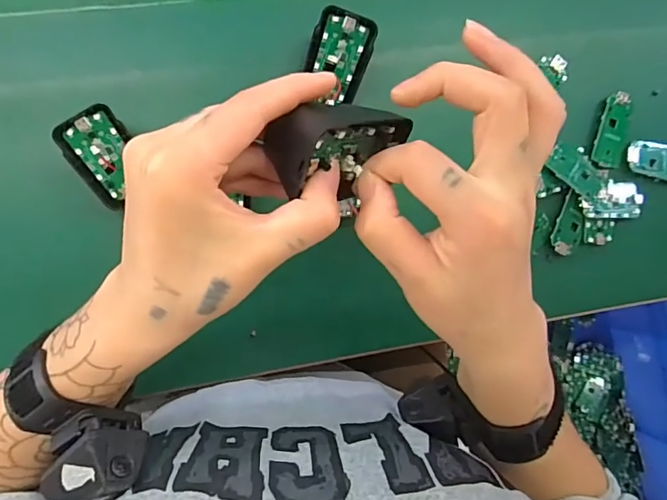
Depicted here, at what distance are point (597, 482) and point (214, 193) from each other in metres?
0.328

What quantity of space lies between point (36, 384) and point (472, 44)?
266mm

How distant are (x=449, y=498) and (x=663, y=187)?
37.5 centimetres

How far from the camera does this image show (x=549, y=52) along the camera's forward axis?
43.8 centimetres

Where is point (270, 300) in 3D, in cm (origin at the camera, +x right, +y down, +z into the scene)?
(-5.4, 4.3, 43.3)

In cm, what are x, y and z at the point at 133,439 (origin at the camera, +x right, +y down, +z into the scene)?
(-10.5, 9.9, 26.0)

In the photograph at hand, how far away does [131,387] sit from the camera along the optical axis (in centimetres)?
29.3

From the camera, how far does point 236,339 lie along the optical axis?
0.427 meters

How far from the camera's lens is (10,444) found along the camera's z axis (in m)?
0.269

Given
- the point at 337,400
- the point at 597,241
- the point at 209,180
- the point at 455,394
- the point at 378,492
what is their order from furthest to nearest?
1. the point at 597,241
2. the point at 337,400
3. the point at 455,394
4. the point at 378,492
5. the point at 209,180

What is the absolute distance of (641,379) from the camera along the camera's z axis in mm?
849

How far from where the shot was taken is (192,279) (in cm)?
21.2

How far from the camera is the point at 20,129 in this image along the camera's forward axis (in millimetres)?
361

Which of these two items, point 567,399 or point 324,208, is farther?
point 567,399

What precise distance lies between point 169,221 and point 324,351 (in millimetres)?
260

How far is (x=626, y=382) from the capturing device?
0.878 m

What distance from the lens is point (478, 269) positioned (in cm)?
21.8

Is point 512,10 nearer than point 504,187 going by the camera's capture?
No

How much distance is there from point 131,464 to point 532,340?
21.9 centimetres

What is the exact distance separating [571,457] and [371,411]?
14.4cm

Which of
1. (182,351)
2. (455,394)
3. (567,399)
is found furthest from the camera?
(567,399)

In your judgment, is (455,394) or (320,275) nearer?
(455,394)

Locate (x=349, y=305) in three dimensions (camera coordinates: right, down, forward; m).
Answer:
(0.014, 0.048, 0.433)
